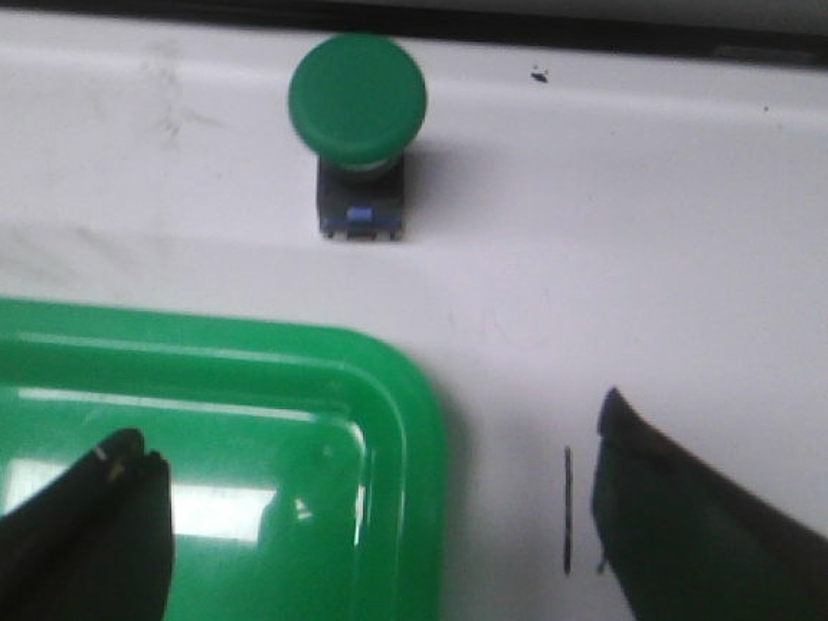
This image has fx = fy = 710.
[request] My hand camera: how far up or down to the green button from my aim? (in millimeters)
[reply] In the eye-in-hand camera, the up/down gap between the gripper's aim and the green button is 49 mm up.
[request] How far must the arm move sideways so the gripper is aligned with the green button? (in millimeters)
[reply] Measured left/right from the fingertips, the green button sits 5 mm left.
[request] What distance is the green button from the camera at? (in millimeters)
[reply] Relative to the camera, the green button sits at a depth of 194 mm.
